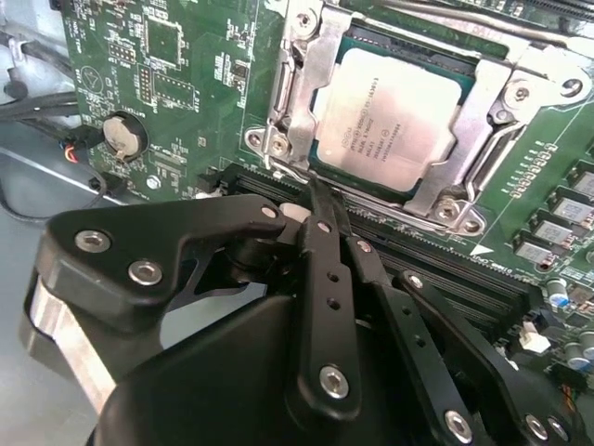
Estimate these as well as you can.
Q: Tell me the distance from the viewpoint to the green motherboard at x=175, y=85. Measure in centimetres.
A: Roughly 15.7 centimetres.
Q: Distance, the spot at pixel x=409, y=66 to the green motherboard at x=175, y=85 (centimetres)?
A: Close to 9.8 centimetres.
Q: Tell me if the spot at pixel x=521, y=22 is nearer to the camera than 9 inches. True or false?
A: true
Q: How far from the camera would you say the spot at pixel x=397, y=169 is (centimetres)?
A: It's roughly 13.4 centimetres from the lens.
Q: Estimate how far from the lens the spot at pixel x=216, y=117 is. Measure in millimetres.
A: Close to 159 millimetres.
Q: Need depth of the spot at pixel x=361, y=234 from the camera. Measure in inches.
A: The spot at pixel x=361, y=234 sits about 6.4 inches away.
